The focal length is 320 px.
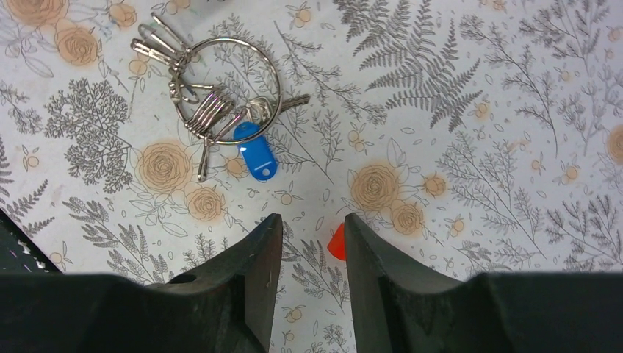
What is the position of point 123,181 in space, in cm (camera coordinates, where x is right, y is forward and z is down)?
(-14.6, 24.2, 0.1)

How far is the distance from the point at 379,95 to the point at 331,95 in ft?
0.137

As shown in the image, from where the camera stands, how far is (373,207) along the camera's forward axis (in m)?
0.277

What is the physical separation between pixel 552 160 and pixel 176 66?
34.7 cm

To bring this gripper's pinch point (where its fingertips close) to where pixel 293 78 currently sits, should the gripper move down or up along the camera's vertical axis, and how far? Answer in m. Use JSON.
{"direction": "up", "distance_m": 0.101}

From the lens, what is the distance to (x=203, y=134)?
0.801 ft

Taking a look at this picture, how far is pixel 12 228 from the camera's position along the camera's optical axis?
9.08 inches

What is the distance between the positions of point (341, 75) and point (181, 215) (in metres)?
0.173

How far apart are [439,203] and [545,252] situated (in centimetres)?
12.7

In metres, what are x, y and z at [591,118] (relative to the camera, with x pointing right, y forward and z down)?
(0.272, 0.309, -0.060)

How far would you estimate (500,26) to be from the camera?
0.941 ft

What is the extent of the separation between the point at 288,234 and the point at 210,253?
0.064 metres

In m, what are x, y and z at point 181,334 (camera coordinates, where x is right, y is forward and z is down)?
(-0.020, 0.048, 0.023)

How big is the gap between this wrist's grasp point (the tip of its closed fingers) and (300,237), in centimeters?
12.3

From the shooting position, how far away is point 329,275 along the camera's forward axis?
0.274 metres

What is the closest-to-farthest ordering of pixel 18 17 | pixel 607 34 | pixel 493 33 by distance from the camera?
pixel 18 17
pixel 493 33
pixel 607 34

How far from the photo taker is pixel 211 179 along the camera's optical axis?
25.3 centimetres

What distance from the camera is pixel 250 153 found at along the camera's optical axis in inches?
9.92

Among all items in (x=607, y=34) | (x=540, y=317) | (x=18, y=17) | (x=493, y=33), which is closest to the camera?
(x=540, y=317)

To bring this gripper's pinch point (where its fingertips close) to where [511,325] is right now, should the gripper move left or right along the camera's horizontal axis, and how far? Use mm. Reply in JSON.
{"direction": "right", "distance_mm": 20}

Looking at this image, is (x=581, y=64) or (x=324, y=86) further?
(x=581, y=64)

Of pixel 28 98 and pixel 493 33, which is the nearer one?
pixel 28 98

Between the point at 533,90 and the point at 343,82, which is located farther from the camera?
the point at 533,90

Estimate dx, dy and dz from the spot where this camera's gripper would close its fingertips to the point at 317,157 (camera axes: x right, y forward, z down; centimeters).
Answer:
(0.3, 11.6, -3.8)

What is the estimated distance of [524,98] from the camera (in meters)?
0.295

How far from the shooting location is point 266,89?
10.05 inches

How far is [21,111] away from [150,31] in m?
0.108
